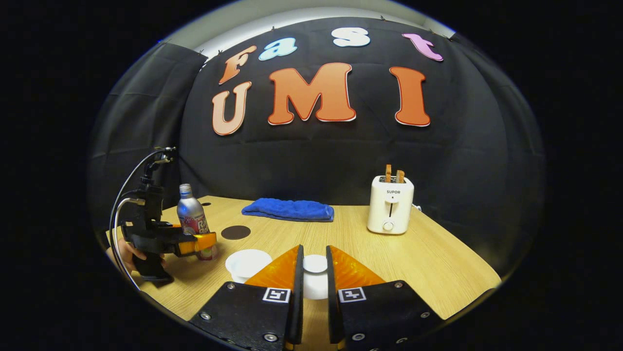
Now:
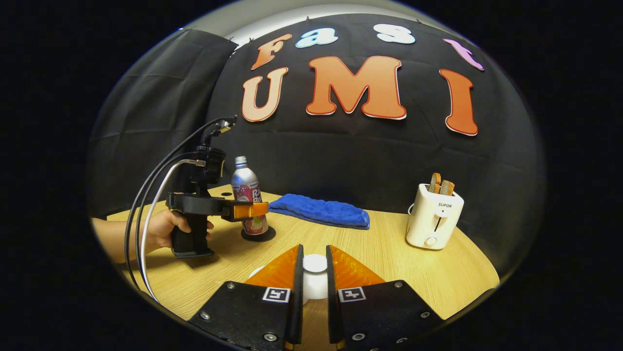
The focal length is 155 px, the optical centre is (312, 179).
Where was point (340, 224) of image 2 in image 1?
[306, 218]
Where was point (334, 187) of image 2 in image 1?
[299, 188]
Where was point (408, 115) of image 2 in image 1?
[357, 116]
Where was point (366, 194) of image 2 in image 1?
[330, 190]
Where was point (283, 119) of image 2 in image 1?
[249, 131]
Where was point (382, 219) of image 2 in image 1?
[347, 211]
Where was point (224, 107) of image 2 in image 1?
[196, 122]
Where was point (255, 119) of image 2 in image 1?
[225, 132]
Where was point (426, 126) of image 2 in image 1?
[376, 123]
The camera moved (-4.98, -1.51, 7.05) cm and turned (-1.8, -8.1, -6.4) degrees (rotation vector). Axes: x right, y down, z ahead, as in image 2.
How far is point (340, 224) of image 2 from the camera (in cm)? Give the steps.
In image 1: (306, 218)
Lens distortion: too large to triangulate
Depth by eye ≈ 46.9 cm
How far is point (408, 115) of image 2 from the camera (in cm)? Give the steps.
In image 1: (357, 116)
Lens distortion: too large to triangulate
Depth by eye ≈ 41.3 cm
